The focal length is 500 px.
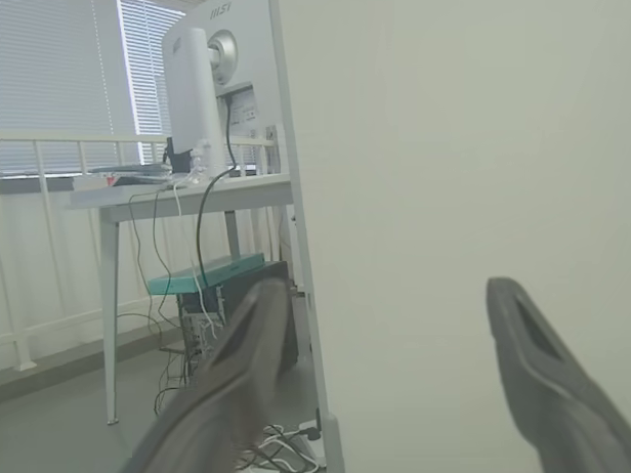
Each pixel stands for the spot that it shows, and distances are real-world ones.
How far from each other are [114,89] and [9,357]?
129.8 cm

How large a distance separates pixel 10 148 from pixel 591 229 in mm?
2309

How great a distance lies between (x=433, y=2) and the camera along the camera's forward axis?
0.78m

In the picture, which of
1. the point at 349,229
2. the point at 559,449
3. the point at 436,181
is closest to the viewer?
the point at 559,449

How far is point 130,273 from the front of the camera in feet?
7.91

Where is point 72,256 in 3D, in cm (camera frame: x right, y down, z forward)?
(-107.6, 9.5, 242.3)

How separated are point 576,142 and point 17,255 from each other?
7.398ft

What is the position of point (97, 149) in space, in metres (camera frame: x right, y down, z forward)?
(-0.999, -0.398, 2.523)

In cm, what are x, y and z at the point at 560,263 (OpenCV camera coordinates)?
(36.2, 4.0, 70.1)

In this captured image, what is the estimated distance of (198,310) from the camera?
5.365 feet

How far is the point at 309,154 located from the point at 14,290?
5.859ft

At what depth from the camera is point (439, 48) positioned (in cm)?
78.3

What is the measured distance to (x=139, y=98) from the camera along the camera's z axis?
2.69 metres

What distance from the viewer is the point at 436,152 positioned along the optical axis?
80.8 centimetres

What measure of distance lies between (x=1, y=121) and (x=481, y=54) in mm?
2148

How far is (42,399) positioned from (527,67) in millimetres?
2144

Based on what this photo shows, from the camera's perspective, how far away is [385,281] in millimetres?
908

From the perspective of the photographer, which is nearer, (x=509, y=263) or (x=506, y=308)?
(x=506, y=308)

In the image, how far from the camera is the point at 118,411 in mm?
1851

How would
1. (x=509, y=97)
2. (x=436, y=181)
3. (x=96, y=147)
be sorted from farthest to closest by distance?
(x=96, y=147), (x=436, y=181), (x=509, y=97)

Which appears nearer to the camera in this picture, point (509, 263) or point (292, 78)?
point (509, 263)

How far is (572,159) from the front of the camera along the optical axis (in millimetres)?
673

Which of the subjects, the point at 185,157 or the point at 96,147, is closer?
the point at 185,157
